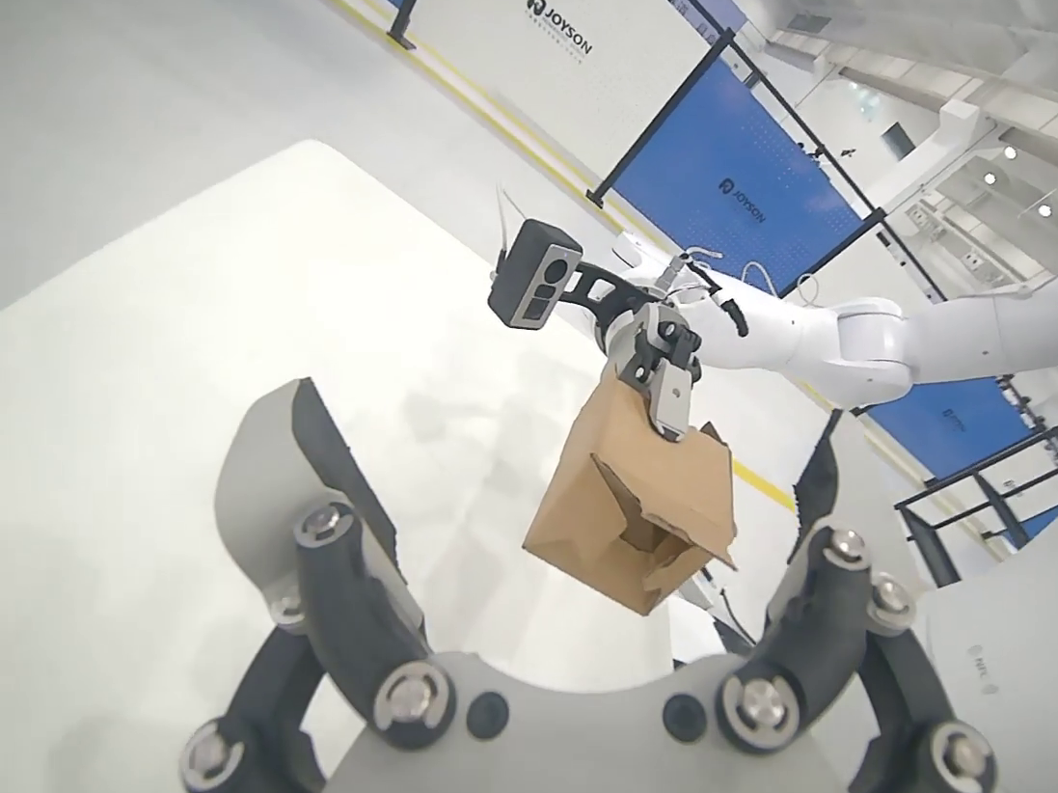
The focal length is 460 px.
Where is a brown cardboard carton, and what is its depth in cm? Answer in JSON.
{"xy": [637, 511], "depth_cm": 22.4}
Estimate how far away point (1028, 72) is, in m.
4.321
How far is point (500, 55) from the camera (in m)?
2.527
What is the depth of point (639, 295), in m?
0.364
